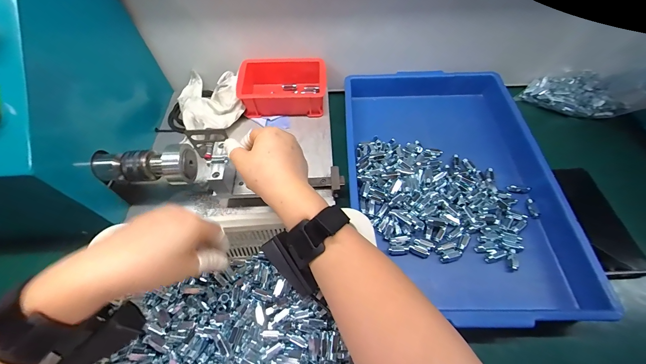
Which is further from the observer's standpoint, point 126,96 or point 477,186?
point 126,96

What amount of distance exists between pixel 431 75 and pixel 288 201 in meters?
0.41

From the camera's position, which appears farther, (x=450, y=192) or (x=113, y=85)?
(x=113, y=85)

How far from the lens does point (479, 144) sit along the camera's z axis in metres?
0.49

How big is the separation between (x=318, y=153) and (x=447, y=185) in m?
0.21

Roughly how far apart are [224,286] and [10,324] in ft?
0.64

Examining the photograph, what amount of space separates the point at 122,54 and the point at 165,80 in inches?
2.85

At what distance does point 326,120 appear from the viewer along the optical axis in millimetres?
499

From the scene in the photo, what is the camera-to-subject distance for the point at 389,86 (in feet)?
1.78

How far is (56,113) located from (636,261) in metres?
0.91

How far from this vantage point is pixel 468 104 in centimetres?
52.3

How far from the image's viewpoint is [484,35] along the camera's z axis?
1.652ft

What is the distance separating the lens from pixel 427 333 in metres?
0.20

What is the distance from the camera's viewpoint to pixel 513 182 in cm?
43.1

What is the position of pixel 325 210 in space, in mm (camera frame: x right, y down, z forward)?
(2, 27, 263)

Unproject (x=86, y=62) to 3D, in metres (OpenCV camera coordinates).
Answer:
(-0.399, -0.201, 0.471)

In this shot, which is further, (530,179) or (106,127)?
(106,127)

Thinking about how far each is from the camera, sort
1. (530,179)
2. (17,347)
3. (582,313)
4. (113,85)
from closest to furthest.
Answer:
1. (17,347)
2. (582,313)
3. (530,179)
4. (113,85)

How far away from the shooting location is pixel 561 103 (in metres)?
0.51

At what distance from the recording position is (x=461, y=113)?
0.52 meters

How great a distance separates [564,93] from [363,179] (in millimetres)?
427

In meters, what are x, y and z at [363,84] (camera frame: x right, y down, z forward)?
(0.078, -0.189, 0.540)

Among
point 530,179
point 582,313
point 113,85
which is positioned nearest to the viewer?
point 582,313
